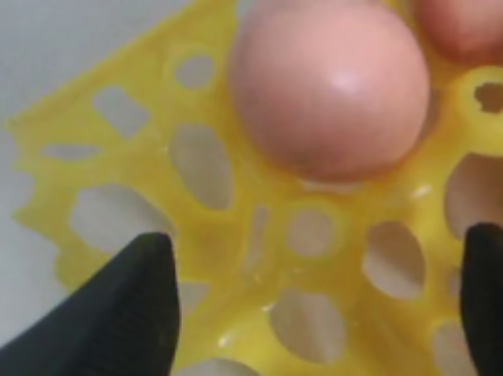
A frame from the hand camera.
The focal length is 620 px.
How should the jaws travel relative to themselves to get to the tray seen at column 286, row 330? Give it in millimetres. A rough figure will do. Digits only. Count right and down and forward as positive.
(-7, 36, 28)
